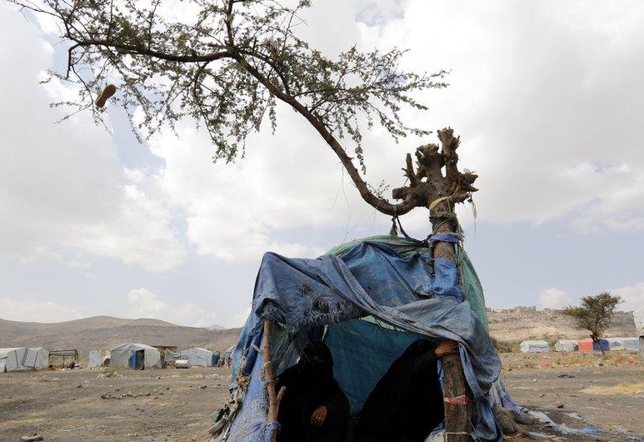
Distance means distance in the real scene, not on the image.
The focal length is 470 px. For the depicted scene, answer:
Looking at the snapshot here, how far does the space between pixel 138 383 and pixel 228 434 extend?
14442mm

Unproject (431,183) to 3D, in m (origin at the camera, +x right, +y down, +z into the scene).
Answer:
(1.53, -0.52, 6.53)

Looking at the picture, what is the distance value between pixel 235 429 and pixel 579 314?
36.5m

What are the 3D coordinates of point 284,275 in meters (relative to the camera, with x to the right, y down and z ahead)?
(-0.38, 0.57, 4.84)

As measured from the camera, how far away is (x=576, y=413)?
736 centimetres

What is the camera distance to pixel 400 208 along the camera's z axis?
6.66m

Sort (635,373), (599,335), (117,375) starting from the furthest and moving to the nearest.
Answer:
(599,335), (117,375), (635,373)

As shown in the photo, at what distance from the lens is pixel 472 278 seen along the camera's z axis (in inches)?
252

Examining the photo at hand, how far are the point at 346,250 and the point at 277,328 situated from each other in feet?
4.16

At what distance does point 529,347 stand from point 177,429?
3745cm

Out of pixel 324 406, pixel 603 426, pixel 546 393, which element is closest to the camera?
pixel 324 406

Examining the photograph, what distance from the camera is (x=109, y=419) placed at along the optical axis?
896cm

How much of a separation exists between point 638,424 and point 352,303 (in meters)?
5.08

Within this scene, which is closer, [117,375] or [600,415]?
[600,415]

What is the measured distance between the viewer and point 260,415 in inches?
187

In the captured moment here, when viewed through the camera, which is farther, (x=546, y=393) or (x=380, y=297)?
(x=546, y=393)

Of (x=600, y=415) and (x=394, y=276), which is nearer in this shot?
(x=394, y=276)

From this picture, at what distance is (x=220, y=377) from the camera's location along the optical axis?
21807 mm

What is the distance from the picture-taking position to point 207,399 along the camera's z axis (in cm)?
1221

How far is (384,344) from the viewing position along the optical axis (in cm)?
702

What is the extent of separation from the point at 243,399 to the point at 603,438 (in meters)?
4.45

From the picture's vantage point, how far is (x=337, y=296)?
4863mm

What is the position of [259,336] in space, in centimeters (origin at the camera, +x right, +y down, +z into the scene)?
(-71, 133, 540)
